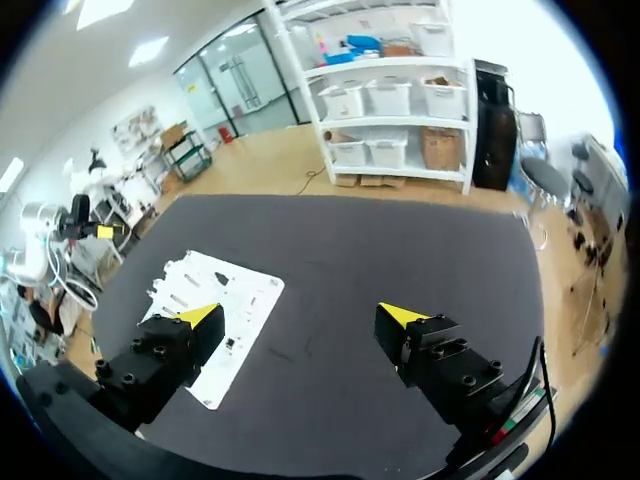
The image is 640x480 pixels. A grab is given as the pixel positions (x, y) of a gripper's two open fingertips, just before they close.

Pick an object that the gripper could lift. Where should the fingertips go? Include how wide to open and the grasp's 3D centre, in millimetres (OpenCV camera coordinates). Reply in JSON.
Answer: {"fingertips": [[253, 327], [275, 286]], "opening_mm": 78, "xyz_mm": [-70, 117, 320]}

